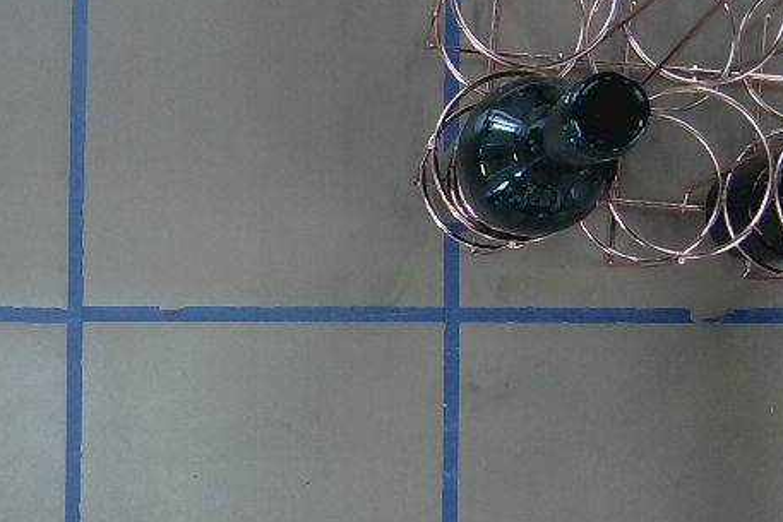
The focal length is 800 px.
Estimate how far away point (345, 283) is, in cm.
51.4
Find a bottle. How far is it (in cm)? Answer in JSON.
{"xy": [542, 142], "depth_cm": 31.4}
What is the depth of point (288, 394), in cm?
51.5
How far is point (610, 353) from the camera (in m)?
0.513
